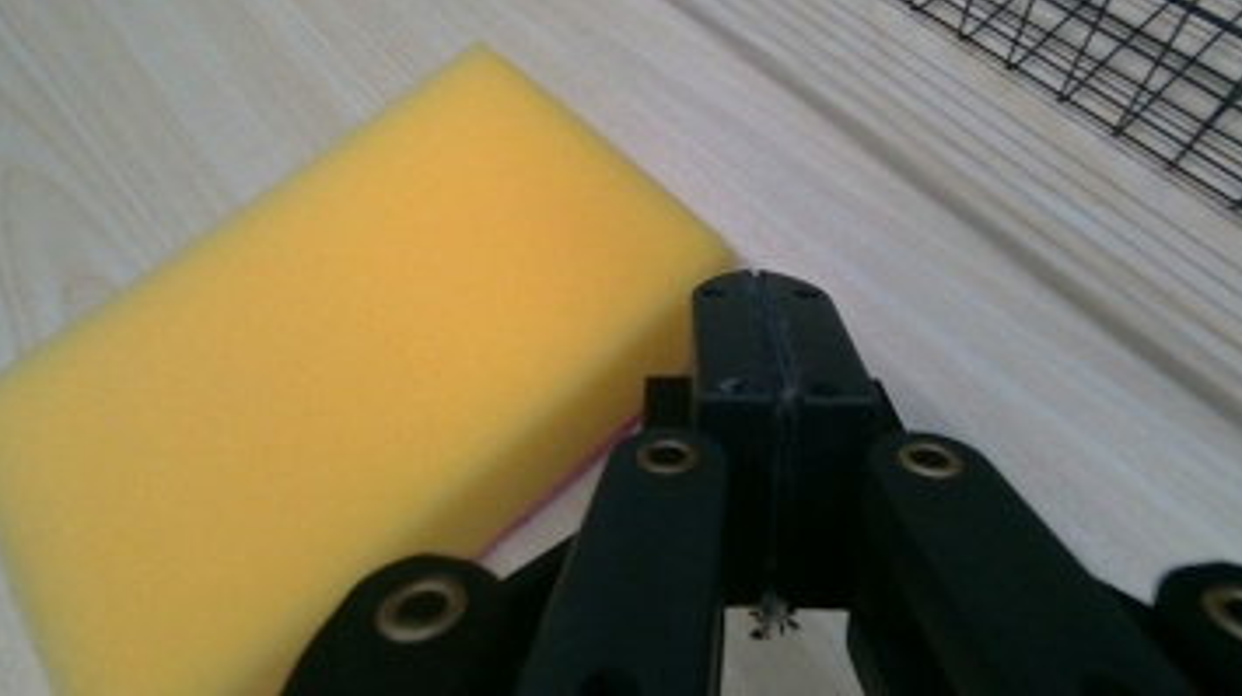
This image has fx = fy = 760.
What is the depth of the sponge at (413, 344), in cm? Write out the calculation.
Real span ≈ 10.5 cm
Endpoints: (27, 610), (650, 182)
Span in pixels = sqrt((650 - 27)^2 + (610 - 182)^2) = 756 px
Distance from the camera = focal length * real span / span in pixels = 760 * 10.5 / 756 = 10.6 cm
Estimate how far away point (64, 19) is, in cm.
21.2
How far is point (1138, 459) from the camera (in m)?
0.126
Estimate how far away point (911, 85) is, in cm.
16.8
